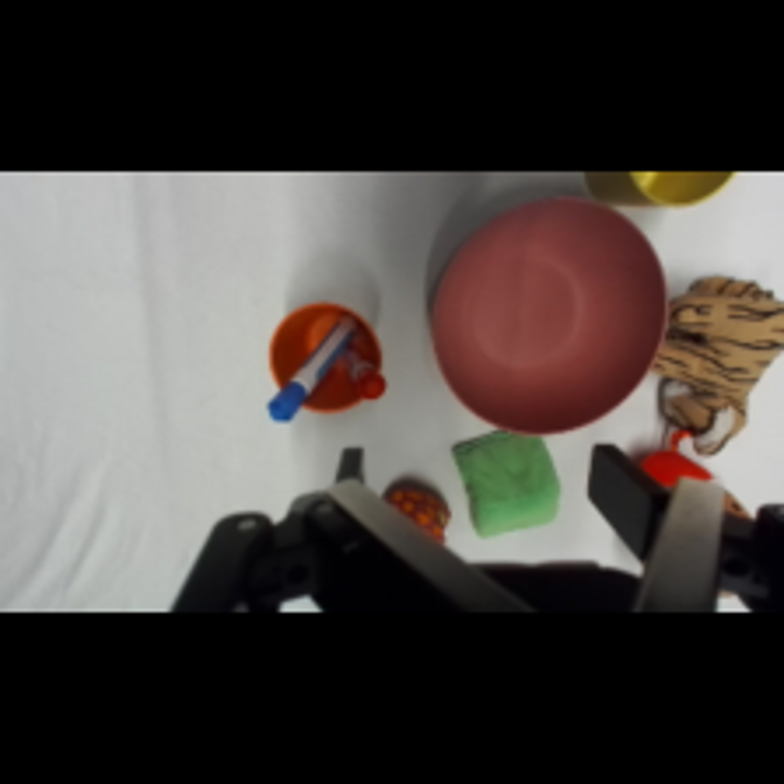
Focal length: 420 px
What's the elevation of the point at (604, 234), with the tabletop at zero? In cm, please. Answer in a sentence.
Relative to the tabletop, the height of the point at (604, 234) is 4.3 cm.

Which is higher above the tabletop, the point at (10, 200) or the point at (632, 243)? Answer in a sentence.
Of the point at (10, 200) and the point at (632, 243), the point at (632, 243) is higher.

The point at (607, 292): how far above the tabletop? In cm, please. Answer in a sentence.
Measured up from the tabletop, the point at (607, 292) is at 2.4 cm.

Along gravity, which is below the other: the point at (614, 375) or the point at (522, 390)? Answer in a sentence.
The one that's lower is the point at (522, 390).

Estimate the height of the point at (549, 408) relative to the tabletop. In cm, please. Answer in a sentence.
Measured up from the tabletop, the point at (549, 408) is at 4.0 cm.

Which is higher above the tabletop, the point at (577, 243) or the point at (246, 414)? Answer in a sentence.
The one that's higher is the point at (577, 243).

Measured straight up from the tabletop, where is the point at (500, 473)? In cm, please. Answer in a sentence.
The point at (500, 473) is 2.7 cm above the tabletop.

